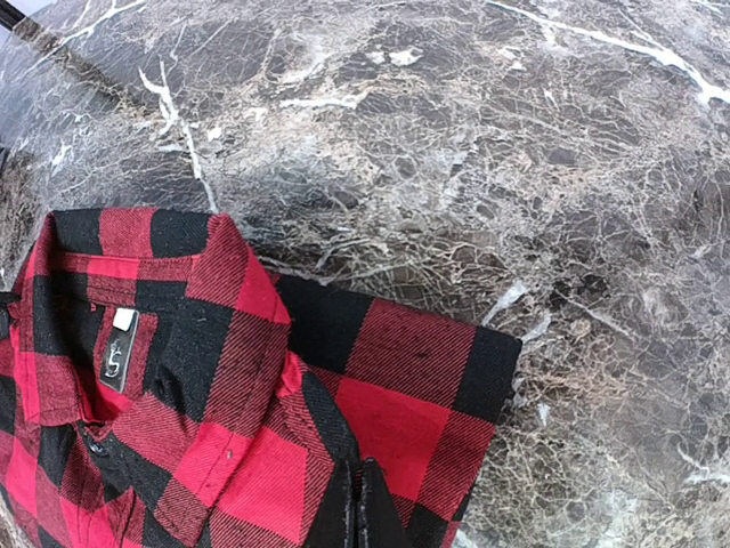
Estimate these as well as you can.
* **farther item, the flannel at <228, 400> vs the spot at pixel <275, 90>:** the spot at pixel <275, 90>
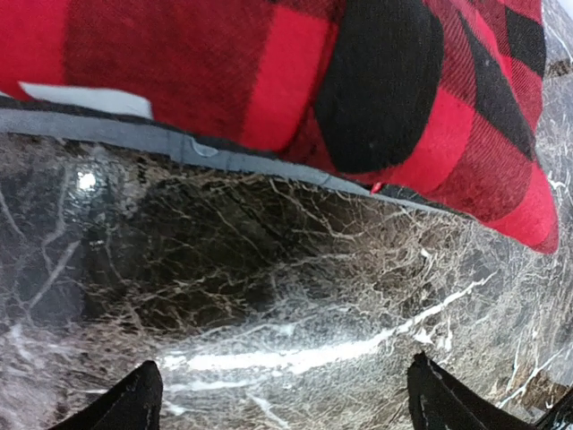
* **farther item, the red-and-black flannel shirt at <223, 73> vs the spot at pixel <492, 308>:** the spot at pixel <492, 308>
